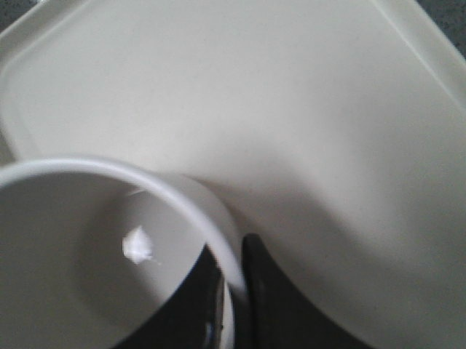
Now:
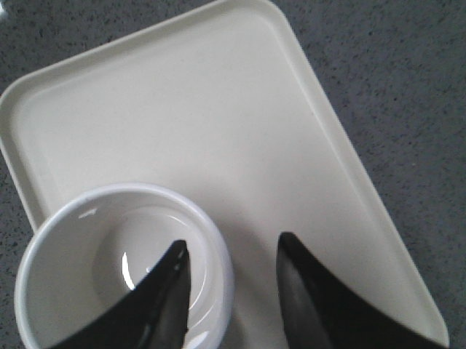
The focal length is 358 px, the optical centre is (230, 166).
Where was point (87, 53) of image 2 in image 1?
out of view
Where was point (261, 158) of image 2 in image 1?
[293, 82]
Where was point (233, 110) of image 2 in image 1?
[243, 21]
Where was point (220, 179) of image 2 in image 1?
[238, 123]
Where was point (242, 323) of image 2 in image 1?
hidden
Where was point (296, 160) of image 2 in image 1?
[348, 72]
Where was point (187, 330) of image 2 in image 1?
on the gripper
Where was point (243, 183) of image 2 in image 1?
[272, 123]
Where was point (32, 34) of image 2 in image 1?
out of view
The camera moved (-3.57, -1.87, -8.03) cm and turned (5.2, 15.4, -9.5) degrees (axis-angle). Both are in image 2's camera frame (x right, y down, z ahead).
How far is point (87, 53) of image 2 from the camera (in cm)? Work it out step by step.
In image 1: out of view, so can't triangulate
Depth by eye ≈ 26.1 cm
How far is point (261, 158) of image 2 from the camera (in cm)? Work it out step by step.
In image 1: (293, 82)
Lens distortion: small
With the camera's turn undone = (293, 82) rotated by (-5.2, -15.4, 9.5) degrees = (206, 120)
Disparity in x = 206 - 261 = -55 px
Pixels from centre = 206 - 230 = -24 px
Depth = (focal length × move right - pixels from centre × move ahead) / disparity = (358 × (-3.57) - (-24) × (-8.03)) / (-55) = (-1278.06 - 192.72) / (-55) = -1470.78 / (-55) = 26.7 cm
